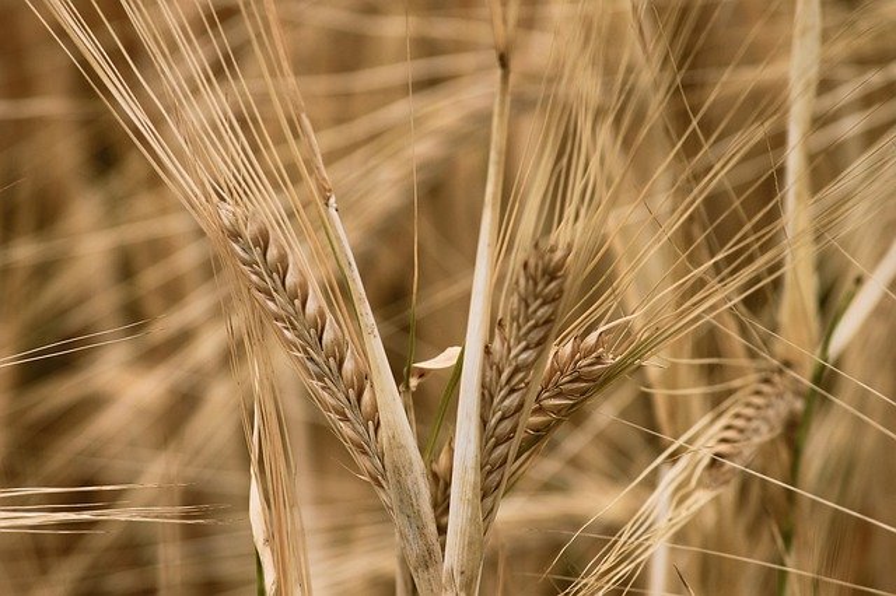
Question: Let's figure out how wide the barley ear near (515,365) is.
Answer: 0.5 inches.

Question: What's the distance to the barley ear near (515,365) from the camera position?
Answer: 15.1 inches.

